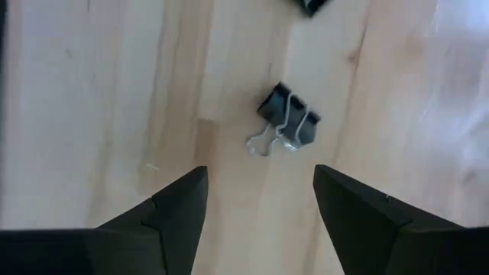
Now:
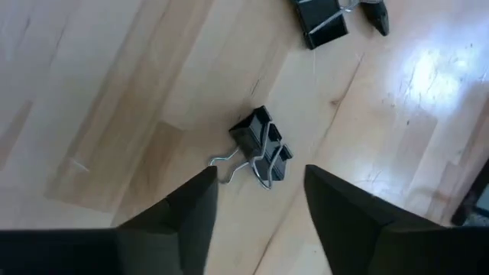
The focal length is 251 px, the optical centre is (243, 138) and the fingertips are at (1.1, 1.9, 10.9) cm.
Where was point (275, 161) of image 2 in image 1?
[301, 127]
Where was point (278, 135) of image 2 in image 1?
[302, 103]
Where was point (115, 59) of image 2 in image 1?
[155, 78]
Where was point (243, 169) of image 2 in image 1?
[278, 140]
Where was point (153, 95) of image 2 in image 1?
[188, 99]
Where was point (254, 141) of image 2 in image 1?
[279, 114]
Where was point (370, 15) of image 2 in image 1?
out of view
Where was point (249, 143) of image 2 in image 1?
[276, 117]
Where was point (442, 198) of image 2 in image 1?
out of view
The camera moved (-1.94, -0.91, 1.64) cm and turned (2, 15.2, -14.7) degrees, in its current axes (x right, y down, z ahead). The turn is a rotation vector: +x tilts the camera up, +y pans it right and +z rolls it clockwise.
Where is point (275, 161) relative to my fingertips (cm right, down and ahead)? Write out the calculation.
Same point in image 1: (301, 127)
Lens distortion: small
With the camera's turn undone = (301, 127) rotated by (-2, -15.2, 14.7) degrees = (234, 142)
Shift in x = 234 - 275 = -41 px
Pixels from centre = 234 - 243 = -9 px
Depth = (focal length * move right - pixels from centre * move ahead) / shift = (251 * (-1.94) - (-9) * 1.64) / (-41) = (-486.94 - (-14.76)) / (-41) = -472.18 / (-41) = 11.5 cm
Right of the camera = (x - centre x) * depth / focal length = (275 - 243) * 11.5 / 251 = 1.5 cm
Down from the camera = (y - centre y) * depth / focal length = (161 - 138) * 11.5 / 251 = 1.1 cm
Offset = (right, down, depth) - fingertips = (1.5, 1.1, 11.5) - (1.1, 1.9, 10.9) = (0.4, -0.8, 0.6) cm
Is that point where the fingertips would close? maybe
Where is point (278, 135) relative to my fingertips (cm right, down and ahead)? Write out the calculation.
Same point in image 1: (302, 103)
Lens distortion: small
With the camera's turn undone = (302, 103) rotated by (-2, -15.2, 14.7) degrees = (241, 120)
Shift in x = 241 - 278 = -37 px
Pixels from centre = 241 - 243 = -2 px
Depth = (focal length * move right - pixels from centre * move ahead) / shift = (251 * (-1.94) - (-2) * 1.64) / (-37) = (-486.94 - (-3.28)) / (-37) = -483.66 / (-37) = 13.1 cm
Right of the camera = (x - centre x) * depth / focal length = (278 - 243) * 13.1 / 251 = 1.8 cm
Down from the camera = (y - centre y) * depth / focal length = (135 - 138) * 13.1 / 251 = -0.2 cm
Offset = (right, down, depth) - fingertips = (1.8, -0.2, 13.1) - (1.1, 1.9, 10.9) = (0.7, -2.1, 2.2) cm
Is that point where the fingertips would close? no
